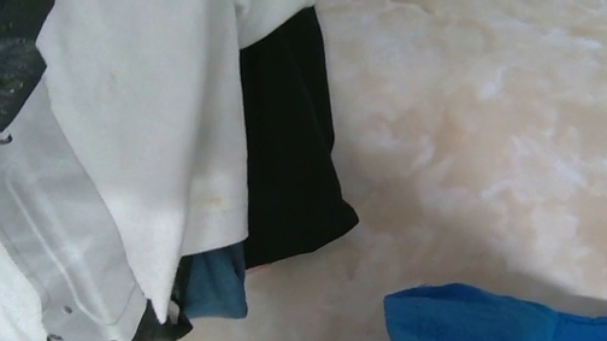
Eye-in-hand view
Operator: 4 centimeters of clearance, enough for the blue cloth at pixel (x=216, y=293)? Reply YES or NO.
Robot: YES
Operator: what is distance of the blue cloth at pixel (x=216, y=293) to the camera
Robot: 20.9 centimeters
